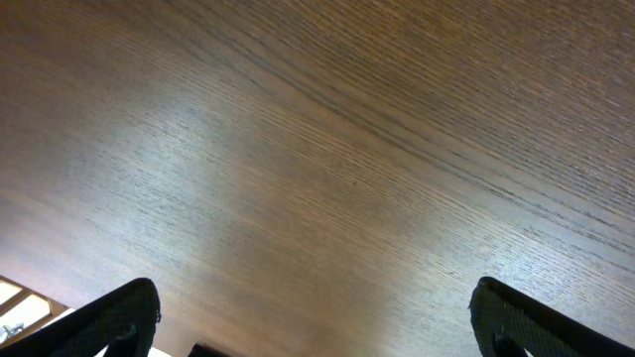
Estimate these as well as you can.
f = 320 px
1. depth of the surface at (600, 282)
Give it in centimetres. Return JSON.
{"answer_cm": 19.7}
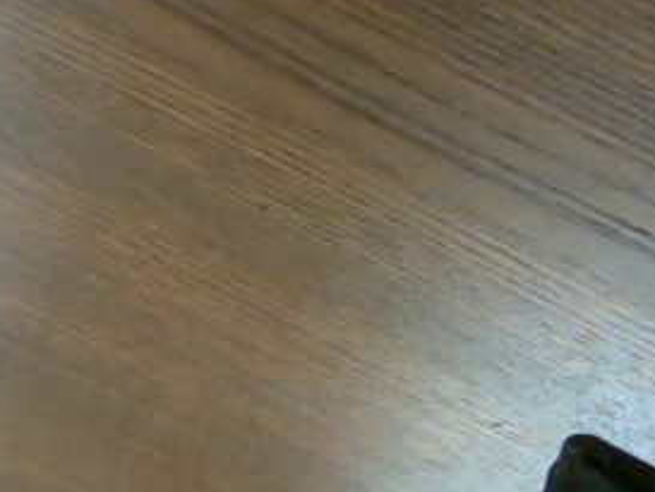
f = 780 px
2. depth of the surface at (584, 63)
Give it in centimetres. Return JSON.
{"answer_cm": 17.7}
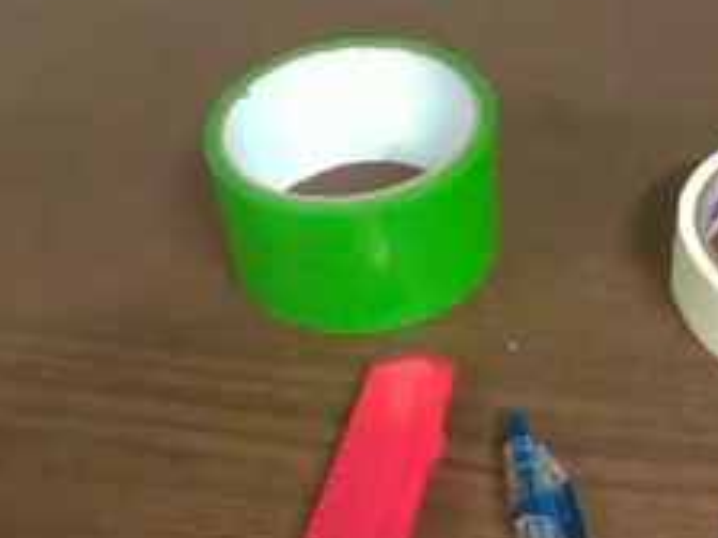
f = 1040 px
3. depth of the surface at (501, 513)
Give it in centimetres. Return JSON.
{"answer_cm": 27.7}
